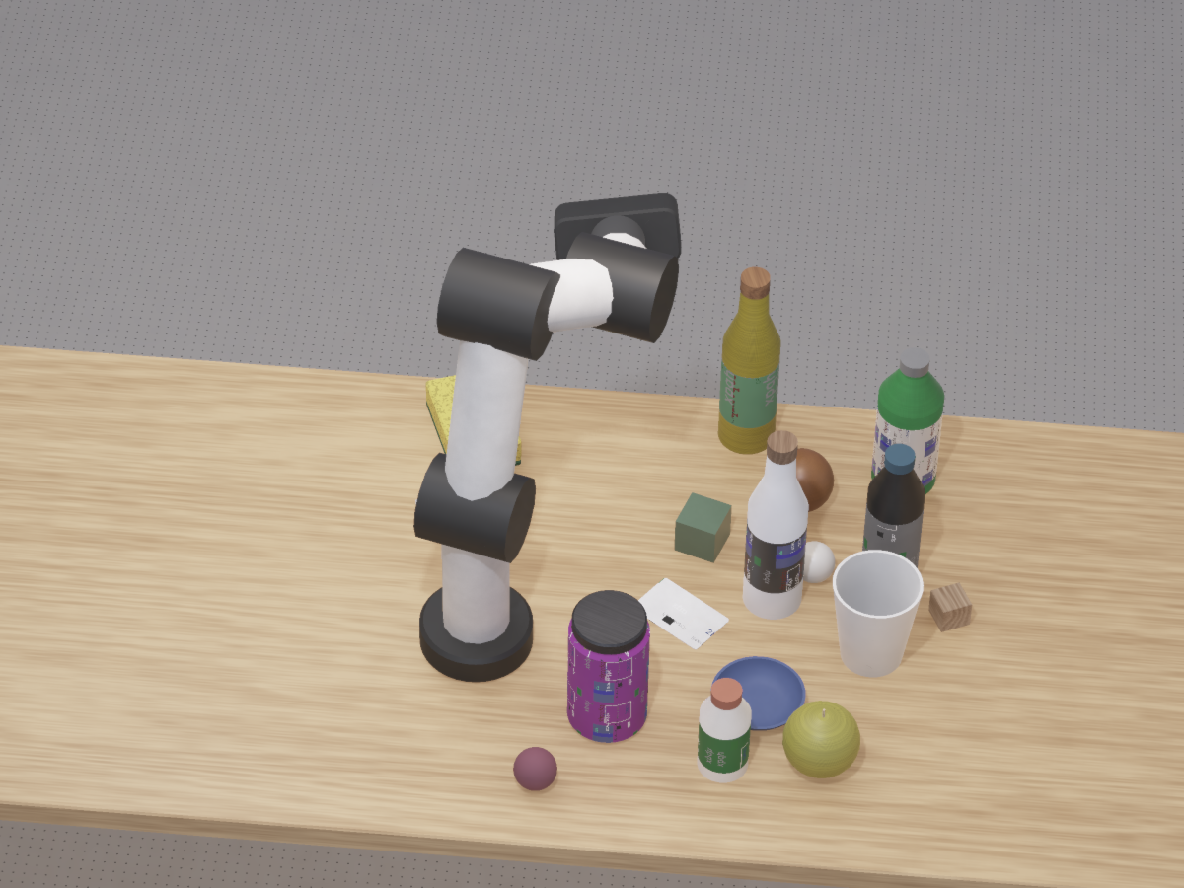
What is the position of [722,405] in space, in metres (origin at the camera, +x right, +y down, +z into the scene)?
(0.136, -0.041, 4.402)

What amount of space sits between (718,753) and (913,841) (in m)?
0.206

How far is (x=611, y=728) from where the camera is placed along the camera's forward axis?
4.141m

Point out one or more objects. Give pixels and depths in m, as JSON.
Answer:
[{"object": "ball", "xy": [535, 769], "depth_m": 4.092}, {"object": "block", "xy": [950, 607], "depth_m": 4.249}]

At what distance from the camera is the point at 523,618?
4227 millimetres

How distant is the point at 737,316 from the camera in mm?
4322

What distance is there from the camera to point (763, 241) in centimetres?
554.4

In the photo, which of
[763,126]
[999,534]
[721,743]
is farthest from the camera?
[763,126]

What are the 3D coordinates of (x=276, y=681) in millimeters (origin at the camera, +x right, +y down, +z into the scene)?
(-314, 236, 4213)

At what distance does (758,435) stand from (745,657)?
29.9 cm

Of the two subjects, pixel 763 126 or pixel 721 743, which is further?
pixel 763 126

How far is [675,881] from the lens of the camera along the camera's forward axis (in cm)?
482.6

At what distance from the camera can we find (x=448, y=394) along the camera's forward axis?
4.437m

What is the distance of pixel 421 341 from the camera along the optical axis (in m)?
5.409

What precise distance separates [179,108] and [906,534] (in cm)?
179.3

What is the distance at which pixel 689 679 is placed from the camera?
13.850 ft

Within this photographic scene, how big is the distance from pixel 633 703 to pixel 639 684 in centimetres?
2.3

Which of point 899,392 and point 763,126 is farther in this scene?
point 763,126
